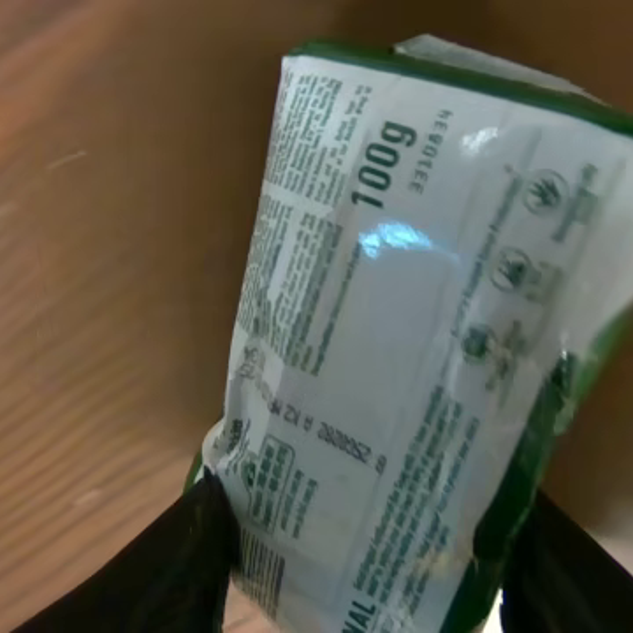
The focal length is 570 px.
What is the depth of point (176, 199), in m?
0.119
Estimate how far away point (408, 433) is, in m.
0.071
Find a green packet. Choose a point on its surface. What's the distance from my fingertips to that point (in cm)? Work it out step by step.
Where the fingertips would meet: at (366, 523), depth ≈ 9.5 cm
Green packet: at (472, 199), depth ≈ 6.6 cm
Forward = object depth − fingertip depth = 6.6 − 9.5 = -2.9 cm
Right of the fingertips ≈ 1.2 cm
Down from the fingertips ≈ -4.8 cm
Distance = √(forward² + right² + down²) = √((-2.9)² + 1.2² + (-4.8)²) = 5.7 cm
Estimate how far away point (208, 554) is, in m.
0.078
